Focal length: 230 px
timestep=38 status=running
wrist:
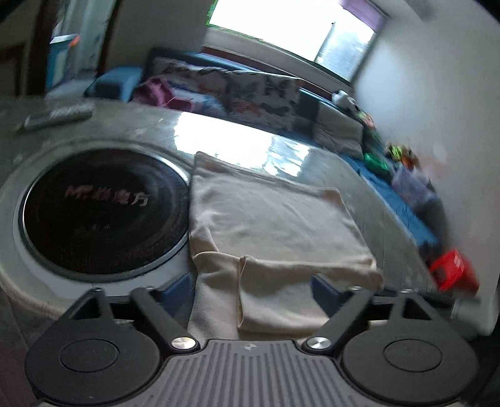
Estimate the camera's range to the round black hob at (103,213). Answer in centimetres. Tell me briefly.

Close to 22.2 cm.

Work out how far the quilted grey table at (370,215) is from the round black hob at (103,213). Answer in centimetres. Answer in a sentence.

It's about 50.7 cm.

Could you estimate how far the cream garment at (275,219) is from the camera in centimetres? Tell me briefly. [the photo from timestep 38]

Roughly 31.5 cm.

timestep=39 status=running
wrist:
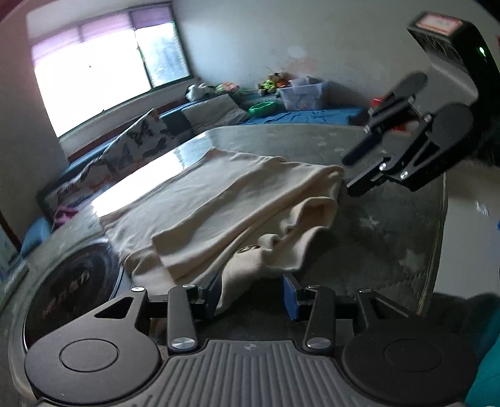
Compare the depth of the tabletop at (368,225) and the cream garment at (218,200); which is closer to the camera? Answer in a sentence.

The nearer one is the tabletop.

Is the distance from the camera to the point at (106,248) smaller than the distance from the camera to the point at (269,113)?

yes

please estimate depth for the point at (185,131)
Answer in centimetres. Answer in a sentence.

I'd estimate 209.2 cm.

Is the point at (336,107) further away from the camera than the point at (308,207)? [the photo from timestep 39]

yes

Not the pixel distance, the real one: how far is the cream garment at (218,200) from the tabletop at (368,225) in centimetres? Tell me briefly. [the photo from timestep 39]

Straight line: 17.0 cm.

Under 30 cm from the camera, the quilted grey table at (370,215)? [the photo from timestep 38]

no

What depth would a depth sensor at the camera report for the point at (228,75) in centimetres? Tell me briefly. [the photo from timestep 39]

Maybe 249.5 cm.

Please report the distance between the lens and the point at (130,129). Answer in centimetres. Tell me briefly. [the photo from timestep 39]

Roughly 165.2 cm from the viewpoint.

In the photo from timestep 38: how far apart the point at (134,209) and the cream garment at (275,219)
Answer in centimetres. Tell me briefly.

Estimated: 18.3 cm.

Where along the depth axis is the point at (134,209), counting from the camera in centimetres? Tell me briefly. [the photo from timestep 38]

Depth: 24.6 cm.

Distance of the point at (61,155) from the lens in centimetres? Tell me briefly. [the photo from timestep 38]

24.8 cm or so.

